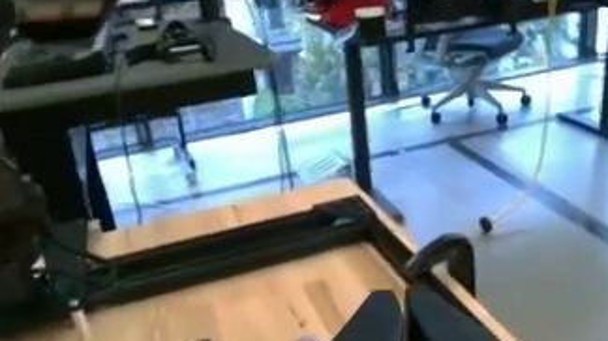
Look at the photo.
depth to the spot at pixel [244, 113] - 3.64 m
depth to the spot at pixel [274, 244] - 0.67 m
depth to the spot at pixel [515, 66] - 3.68 m
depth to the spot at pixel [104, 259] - 0.65 m
